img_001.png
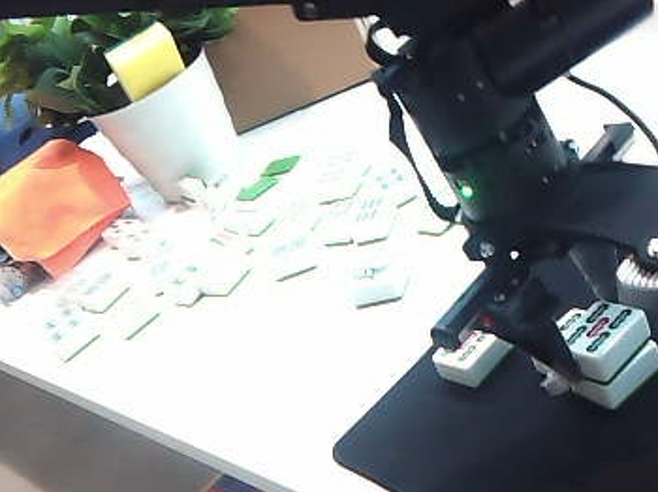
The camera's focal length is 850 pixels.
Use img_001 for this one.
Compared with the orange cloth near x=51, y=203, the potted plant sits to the right in the photo.
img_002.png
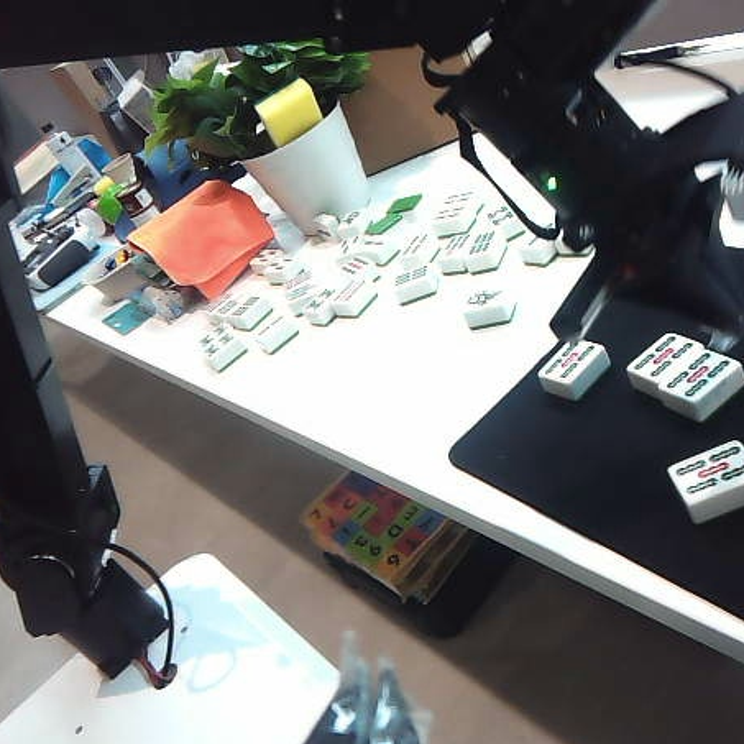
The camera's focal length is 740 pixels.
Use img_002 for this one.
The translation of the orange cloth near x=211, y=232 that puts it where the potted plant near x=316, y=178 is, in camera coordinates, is 148 millimeters to the right, 61 millimeters up and 42 millimeters back.
